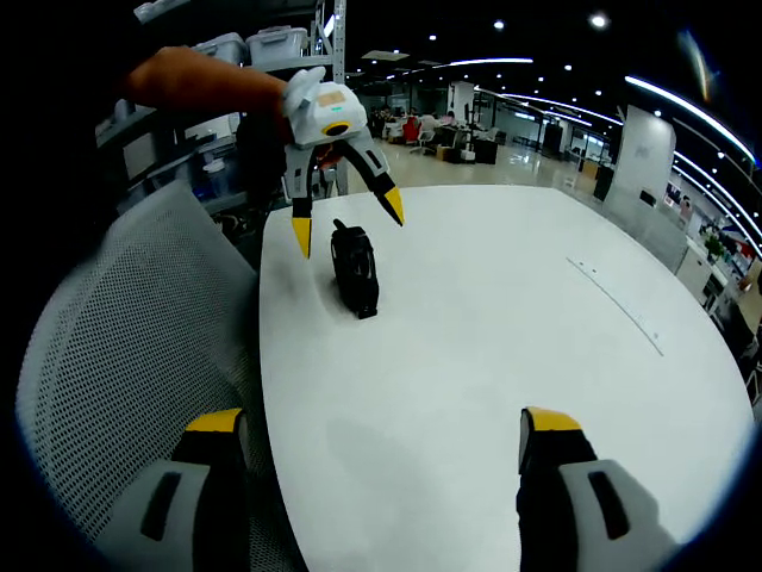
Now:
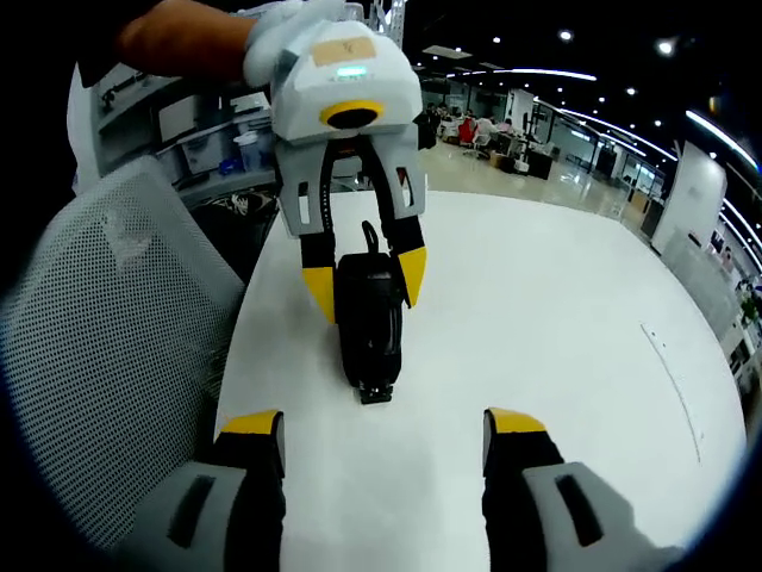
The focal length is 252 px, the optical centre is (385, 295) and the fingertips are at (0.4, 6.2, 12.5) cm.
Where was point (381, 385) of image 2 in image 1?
[368, 304]
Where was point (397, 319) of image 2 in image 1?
[372, 259]
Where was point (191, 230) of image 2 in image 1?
[215, 236]
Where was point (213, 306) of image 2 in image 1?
[237, 290]
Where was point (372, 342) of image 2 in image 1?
[359, 270]
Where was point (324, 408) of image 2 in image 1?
[332, 331]
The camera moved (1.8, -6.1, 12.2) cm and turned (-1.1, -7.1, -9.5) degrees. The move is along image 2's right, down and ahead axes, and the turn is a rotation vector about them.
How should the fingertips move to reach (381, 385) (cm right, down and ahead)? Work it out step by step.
Same point in image 1: (368, 304)
Lens distortion: small
Without the rotation = (368, 304) rotated by (1.1, 7.1, 9.5) degrees = (398, 299)
Disparity in y = 299 − 385 = -86 px
Pixels from centre = 299 − 295 = 4 px
Depth = (focal length × move down − pixels from centre × move ahead) ÷ disparity = (252 × (-6.1) − 4 × 12.2) ÷ (-86) = (-1537.2 − 48.8) ÷ (-86) = -1586 ÷ (-86) = 18.4 cm
Right of the camera ≈ -0.3 cm
Down from the camera ≈ 7.0 cm
Offset = (right, down, depth) − fingertips = (-0.3, 7.0, 18.4) − (0.4, 6.2, 12.5) = (-0.7, 0.8, 5.9) cm
Between the fingers? no
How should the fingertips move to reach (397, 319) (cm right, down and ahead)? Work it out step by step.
Same point in image 1: (372, 259)
Lens distortion: small
Without the rotation = (372, 259) rotated by (1.1, 7.1, 9.5) degrees = (410, 255)
Disparity in y = 255 − 319 = -64 px
Pixels from centre = 255 − 295 = -40 px
Depth = (focal length × move down − pixels from centre × move ahead) ÷ disparity = (252 × (-6.1) − (-40) × 12.2) ÷ (-64) = (-1537.2 − (-488)) ÷ (-64) = -1049.2 ÷ (-64) = 16.4 cm
Right of the camera = (x − centre x) × depth ÷ focal length = (397 − 385) × 16.4 ÷ 252 = 0.8 cm
Down from the camera = (y − centre y) × depth ÷ focal length = (319 − 295) × 16.4 ÷ 252 = 1.6 cm
Offset = (right, down, depth) − fingertips = (0.8, 1.6, 16.4) − (0.4, 6.2, 12.5) = (0.4, -4.6, 3.9) cm
Between the fingers? no
